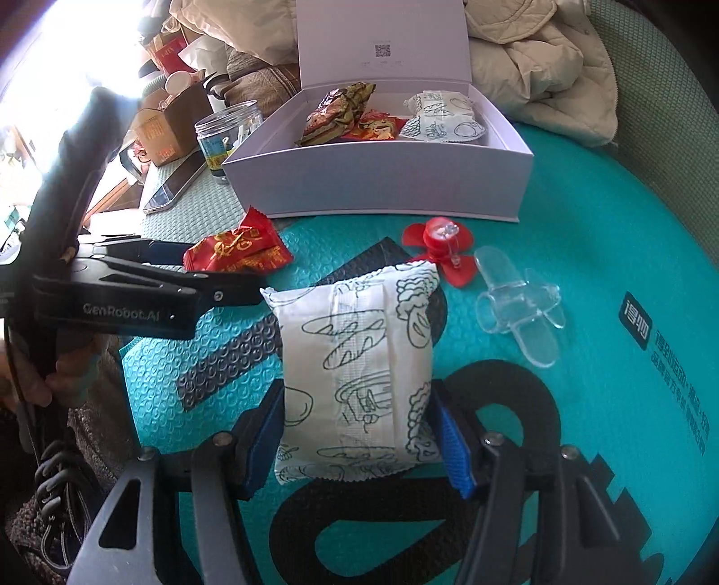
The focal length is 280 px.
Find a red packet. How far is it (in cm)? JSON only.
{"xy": [253, 246], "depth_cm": 16.7}
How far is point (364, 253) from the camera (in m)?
0.181
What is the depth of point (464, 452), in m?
0.068
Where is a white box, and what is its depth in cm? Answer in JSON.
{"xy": [480, 177], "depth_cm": 15.4}
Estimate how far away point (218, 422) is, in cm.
13.4
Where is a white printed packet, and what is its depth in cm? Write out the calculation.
Position in the image: (355, 338)
Edges: (284, 379), (431, 367)
Span in pixels = √((431 - 284)² + (379 - 367)²) = 147 px
Real span ≈ 5.5 cm
Depth = focal length · real span / span in pixels = 280 · 5.5 / 147 = 10.5 cm
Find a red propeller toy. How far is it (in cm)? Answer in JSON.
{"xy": [443, 236], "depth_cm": 14.6}
